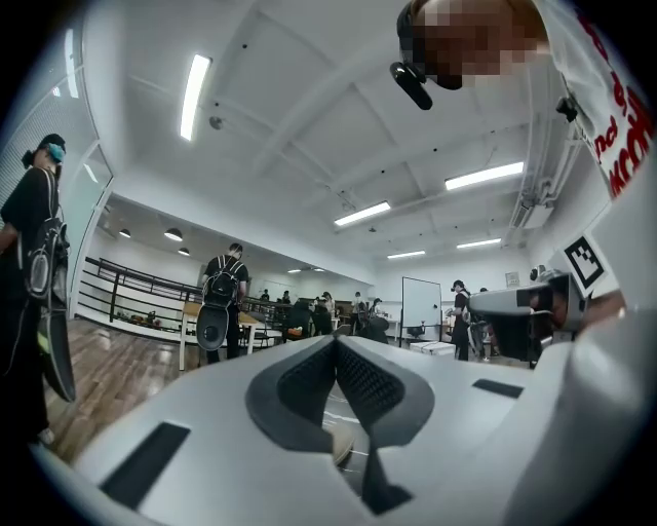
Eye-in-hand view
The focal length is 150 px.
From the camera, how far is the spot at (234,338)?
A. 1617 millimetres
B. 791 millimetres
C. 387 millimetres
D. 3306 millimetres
A.
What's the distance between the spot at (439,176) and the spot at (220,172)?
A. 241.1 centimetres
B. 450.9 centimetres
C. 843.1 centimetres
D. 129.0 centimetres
B.
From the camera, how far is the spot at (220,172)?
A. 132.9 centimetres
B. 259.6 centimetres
B.
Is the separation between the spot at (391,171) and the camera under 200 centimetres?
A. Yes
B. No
B.
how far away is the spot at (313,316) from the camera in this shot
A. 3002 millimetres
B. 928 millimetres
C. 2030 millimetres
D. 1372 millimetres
A.
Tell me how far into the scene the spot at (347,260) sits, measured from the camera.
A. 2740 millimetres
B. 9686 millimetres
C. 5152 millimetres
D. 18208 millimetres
C.
